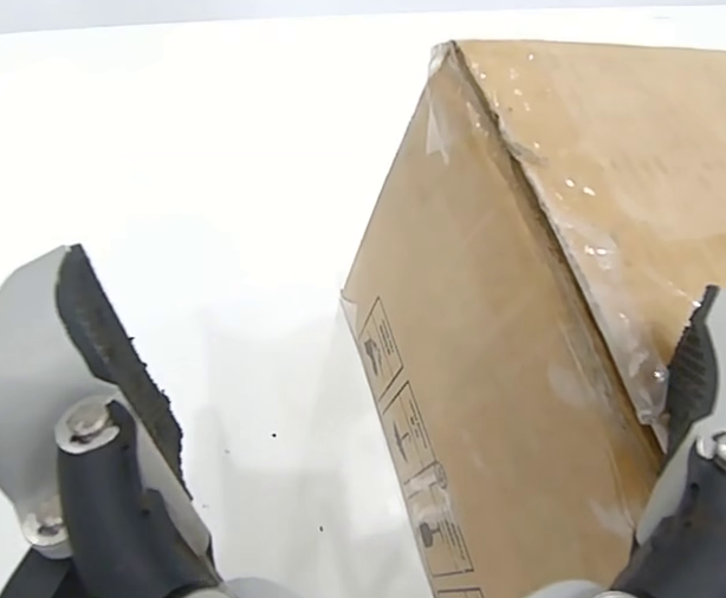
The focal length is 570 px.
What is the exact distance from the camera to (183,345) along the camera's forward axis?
26.5 centimetres

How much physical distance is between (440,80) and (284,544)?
0.187m

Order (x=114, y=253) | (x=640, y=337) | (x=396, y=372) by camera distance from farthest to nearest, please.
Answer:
(x=114, y=253), (x=396, y=372), (x=640, y=337)

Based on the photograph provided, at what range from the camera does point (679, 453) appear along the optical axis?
8.3 centimetres

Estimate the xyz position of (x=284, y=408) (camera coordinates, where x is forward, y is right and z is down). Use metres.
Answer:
(0.262, -0.035, 0.049)

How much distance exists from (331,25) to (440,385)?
0.303 m

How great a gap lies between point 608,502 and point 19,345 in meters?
0.116

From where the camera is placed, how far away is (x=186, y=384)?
0.256 meters

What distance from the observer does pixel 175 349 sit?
0.862ft

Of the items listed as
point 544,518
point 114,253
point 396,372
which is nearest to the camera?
point 544,518

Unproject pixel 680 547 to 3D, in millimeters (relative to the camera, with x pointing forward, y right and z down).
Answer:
(69, 40, 31)

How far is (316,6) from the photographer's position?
1.456 metres

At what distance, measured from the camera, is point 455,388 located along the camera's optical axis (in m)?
0.183

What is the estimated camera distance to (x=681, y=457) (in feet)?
0.270

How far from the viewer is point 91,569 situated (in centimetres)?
7.1

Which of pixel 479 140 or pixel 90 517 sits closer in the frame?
pixel 90 517

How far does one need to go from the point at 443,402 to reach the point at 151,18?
1.406 metres

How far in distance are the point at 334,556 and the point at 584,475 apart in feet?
0.465

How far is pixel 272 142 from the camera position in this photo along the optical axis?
0.332 m

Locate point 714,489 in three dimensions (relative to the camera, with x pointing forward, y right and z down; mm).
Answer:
(75, 49, 27)

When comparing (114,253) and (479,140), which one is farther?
(114,253)

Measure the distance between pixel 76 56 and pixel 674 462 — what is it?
14.32 inches

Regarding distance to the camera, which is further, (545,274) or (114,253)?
(114,253)
